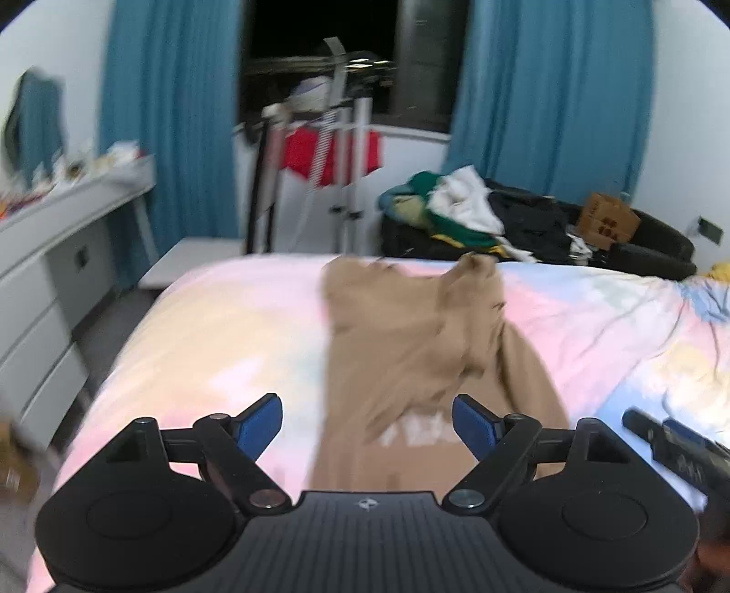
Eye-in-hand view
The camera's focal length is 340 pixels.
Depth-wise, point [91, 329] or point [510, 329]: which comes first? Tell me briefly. Point [510, 329], it seems.
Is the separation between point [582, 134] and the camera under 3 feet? No.
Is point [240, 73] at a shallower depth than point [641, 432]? No.
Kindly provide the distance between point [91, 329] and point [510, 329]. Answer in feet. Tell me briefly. Around 6.1 feet.
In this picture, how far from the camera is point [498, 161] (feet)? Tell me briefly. 4.9 feet or so.
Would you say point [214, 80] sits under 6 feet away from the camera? Yes.
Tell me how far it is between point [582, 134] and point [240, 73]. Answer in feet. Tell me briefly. roughly 6.1 feet
